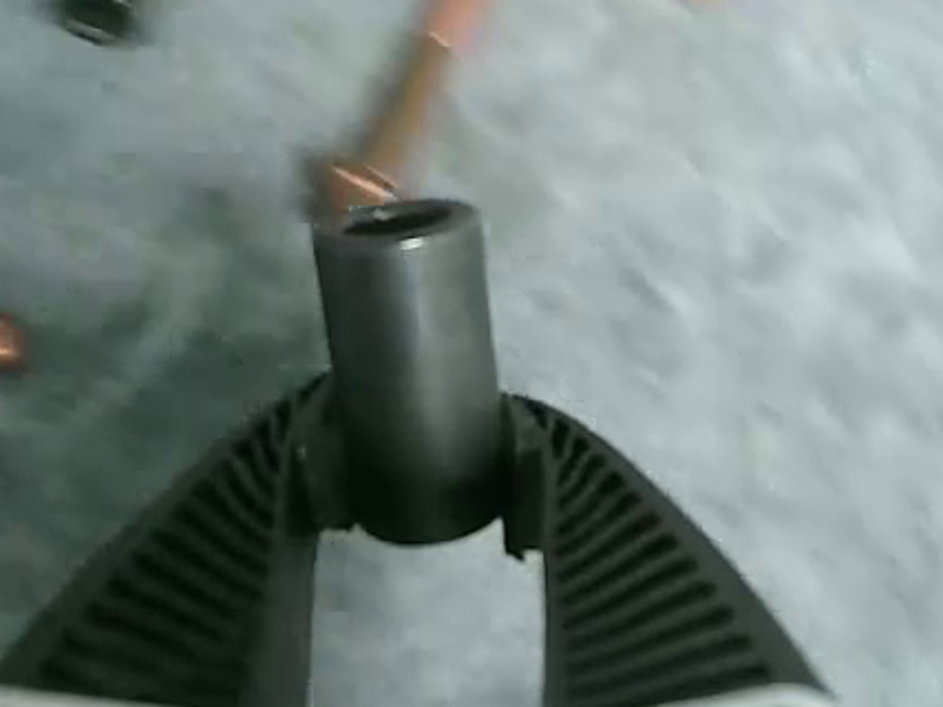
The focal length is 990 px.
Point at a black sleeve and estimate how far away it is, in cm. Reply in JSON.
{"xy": [409, 334], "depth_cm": 10.3}
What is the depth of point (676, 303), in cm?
19.7
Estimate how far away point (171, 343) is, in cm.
17.3
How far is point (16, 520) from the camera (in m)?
0.156
